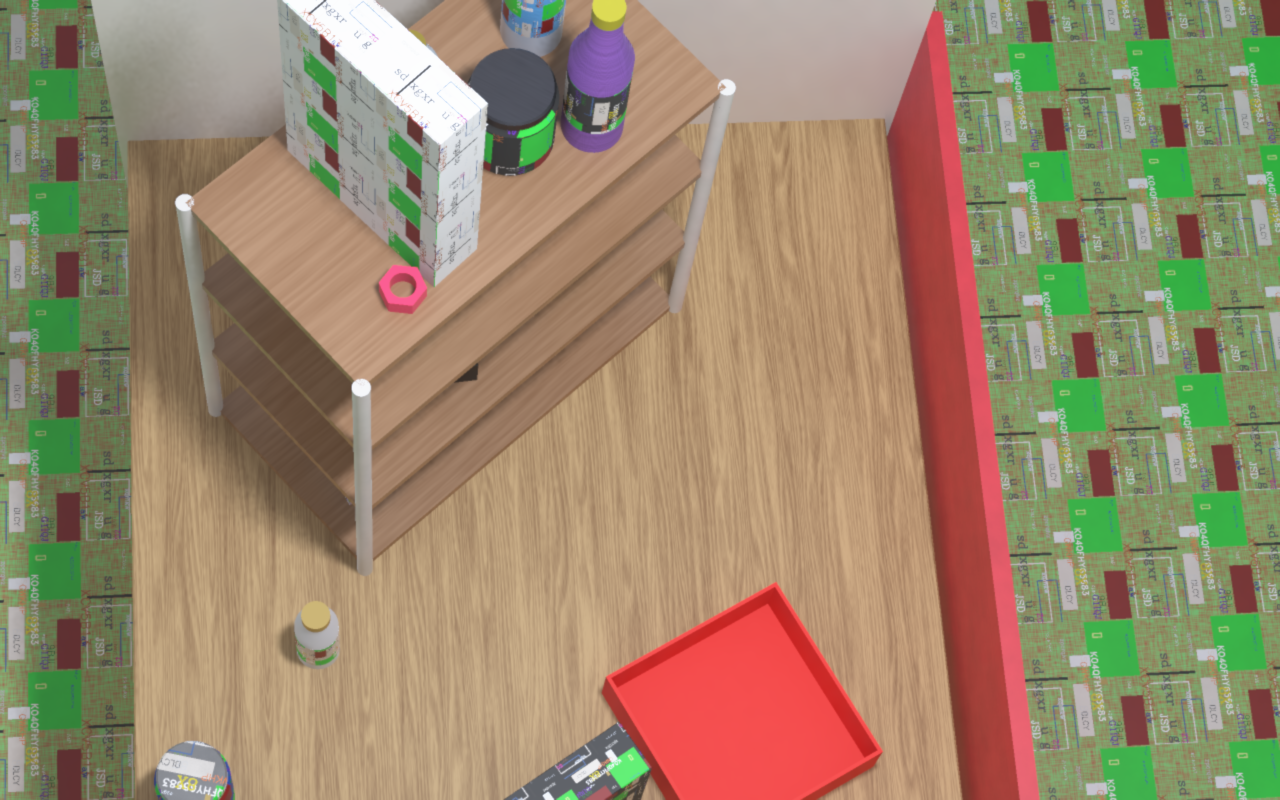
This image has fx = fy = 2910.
Does the camera see the bin at (742, 709) from a shorter distance than the nut at (402, 276)? -> no
How far does the camera sit from the jar at (516, 110)? -> about 2.6 m
distance camera point (404, 531) -> about 3.2 m
Which has more distance from the camera: the box at (384, 128) or point (468, 471)? -> point (468, 471)
Tell me if point (564, 391) is nearer to the camera than 5.9 m. -> yes
Looking at this photo, what's the depth of point (341, 511)? -> about 3.2 m
